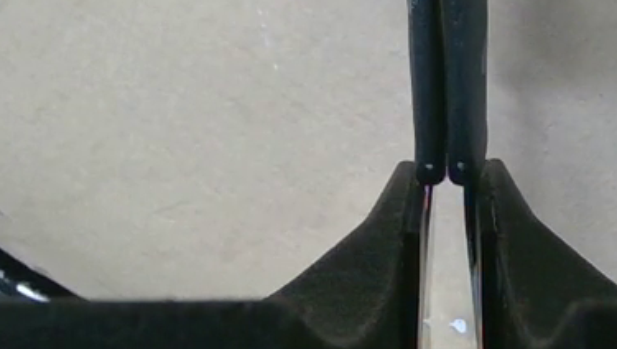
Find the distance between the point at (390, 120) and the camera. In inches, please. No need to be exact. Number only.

7

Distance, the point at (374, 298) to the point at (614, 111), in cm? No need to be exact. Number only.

10

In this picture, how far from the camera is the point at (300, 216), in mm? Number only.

212

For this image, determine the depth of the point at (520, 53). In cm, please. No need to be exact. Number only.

15

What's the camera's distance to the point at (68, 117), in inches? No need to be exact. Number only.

9

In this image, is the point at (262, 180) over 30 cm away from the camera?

no

